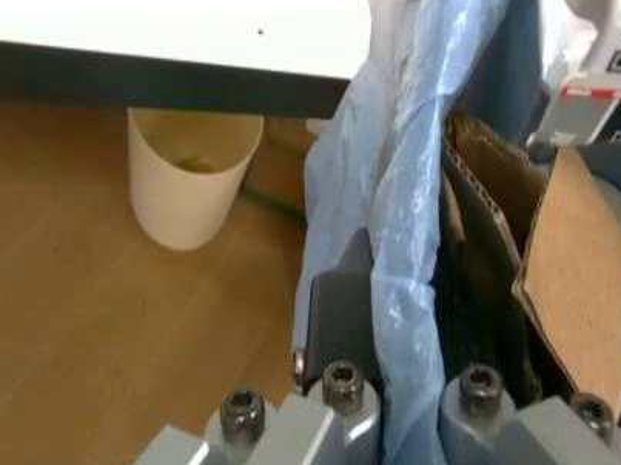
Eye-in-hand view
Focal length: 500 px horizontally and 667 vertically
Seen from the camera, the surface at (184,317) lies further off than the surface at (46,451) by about 0.156 m.
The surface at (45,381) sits 0.840 m from the camera.
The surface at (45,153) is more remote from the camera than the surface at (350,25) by 0.744 m.
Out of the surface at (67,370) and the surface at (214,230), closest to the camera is the surface at (67,370).
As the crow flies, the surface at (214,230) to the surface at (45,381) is 0.356 m.
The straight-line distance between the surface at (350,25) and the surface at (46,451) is 0.789 m.
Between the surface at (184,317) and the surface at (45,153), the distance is 0.354 m.
